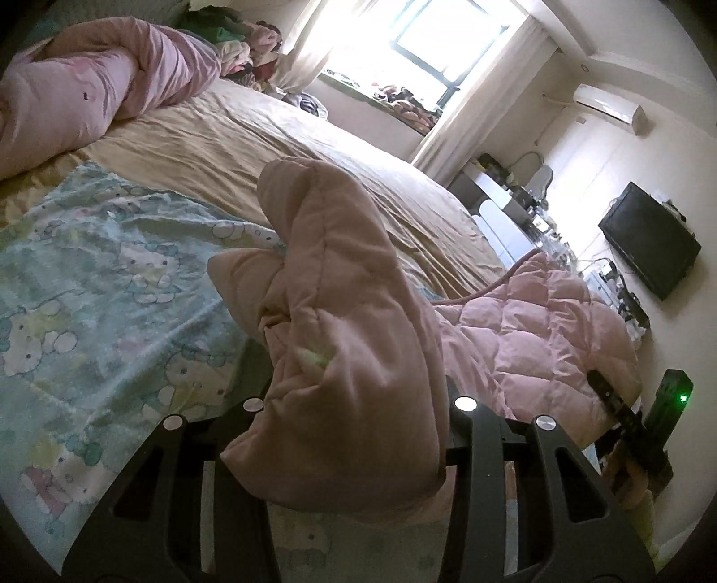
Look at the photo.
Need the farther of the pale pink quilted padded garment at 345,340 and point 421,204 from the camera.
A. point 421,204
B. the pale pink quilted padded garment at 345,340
A. point 421,204
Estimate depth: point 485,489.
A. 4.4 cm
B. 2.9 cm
A. 4.4 cm
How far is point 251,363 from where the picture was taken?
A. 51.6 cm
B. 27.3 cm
B. 27.3 cm
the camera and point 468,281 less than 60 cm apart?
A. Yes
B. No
B. No
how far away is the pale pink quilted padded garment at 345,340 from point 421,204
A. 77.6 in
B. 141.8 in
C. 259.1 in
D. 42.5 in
D. 42.5 in
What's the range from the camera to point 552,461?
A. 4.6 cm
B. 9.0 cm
A. 4.6 cm
